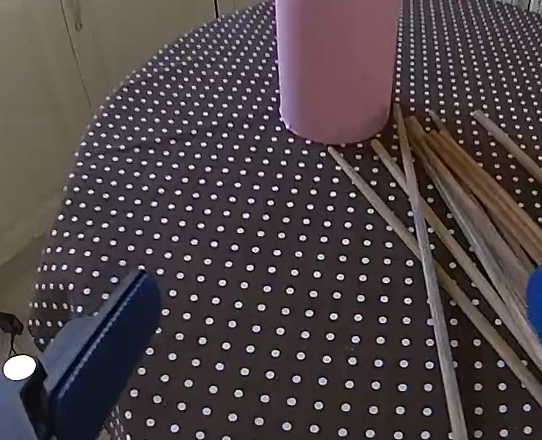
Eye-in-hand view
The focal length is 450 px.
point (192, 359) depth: 20.3 centimetres
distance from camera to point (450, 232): 23.8 centimetres
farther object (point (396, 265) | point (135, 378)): Point (396, 265)
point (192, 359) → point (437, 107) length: 24.4 centimetres
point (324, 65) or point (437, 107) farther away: Point (437, 107)
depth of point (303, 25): 23.7 centimetres
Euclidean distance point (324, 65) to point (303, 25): 2.7 centimetres
